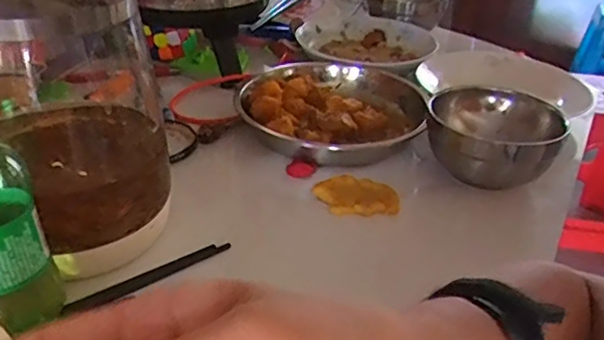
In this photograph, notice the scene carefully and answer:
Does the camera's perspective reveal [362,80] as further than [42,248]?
Yes

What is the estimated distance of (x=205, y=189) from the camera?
570 mm

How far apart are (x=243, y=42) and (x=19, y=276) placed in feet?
1.833

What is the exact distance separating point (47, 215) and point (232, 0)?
41.8cm

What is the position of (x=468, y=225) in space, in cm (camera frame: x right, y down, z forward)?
(17.4, 5.9, 61.2)

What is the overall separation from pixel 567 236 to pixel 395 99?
1.007 m

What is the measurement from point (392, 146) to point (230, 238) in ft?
0.595

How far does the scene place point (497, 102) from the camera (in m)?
0.577

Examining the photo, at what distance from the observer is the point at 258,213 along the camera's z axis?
1.788ft

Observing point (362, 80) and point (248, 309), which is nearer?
point (248, 309)

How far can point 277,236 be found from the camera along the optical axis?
1.792ft

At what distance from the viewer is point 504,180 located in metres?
0.540

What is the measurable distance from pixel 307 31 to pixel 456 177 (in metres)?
0.355

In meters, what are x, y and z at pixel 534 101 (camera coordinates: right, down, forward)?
(0.227, -0.066, 0.569)

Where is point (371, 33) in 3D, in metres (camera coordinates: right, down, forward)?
(0.102, -0.199, 0.850)

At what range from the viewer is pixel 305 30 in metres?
0.819

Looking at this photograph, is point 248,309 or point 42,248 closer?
point 248,309

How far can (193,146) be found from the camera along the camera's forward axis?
0.598 meters

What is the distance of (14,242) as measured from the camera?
12.96 inches

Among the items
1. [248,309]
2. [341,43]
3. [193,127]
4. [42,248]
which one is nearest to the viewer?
[248,309]

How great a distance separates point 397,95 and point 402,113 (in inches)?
0.83

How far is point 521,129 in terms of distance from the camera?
0.581m

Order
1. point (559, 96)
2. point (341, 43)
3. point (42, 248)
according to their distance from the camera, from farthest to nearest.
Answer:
1. point (341, 43)
2. point (559, 96)
3. point (42, 248)
